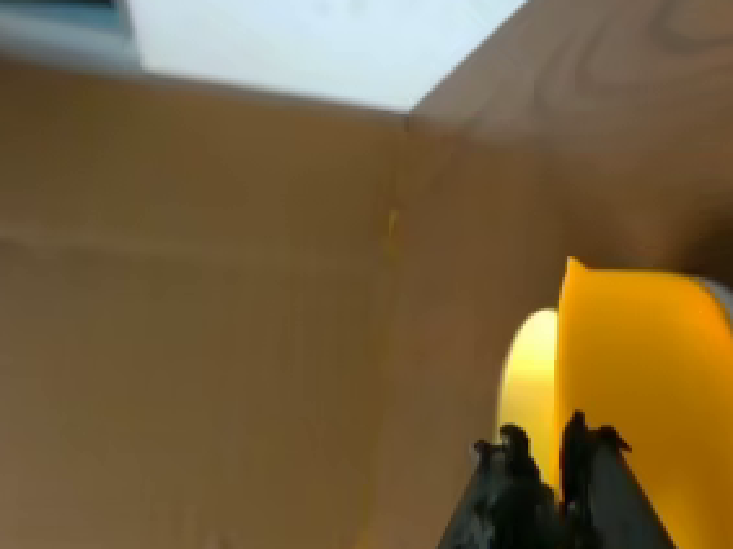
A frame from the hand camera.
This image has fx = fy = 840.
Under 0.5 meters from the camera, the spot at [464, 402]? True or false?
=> False
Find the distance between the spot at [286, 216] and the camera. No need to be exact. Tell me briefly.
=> Around 1.15 meters.
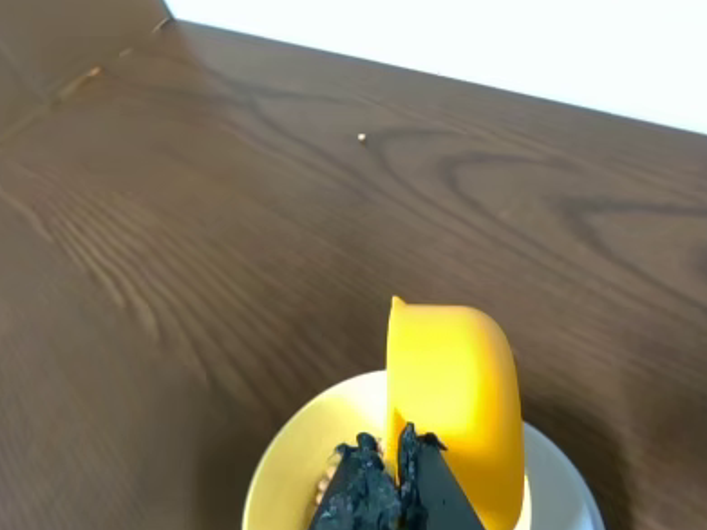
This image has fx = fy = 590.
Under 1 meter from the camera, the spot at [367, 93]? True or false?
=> True
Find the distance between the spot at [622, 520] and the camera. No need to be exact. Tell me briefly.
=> Around 0.27 meters.
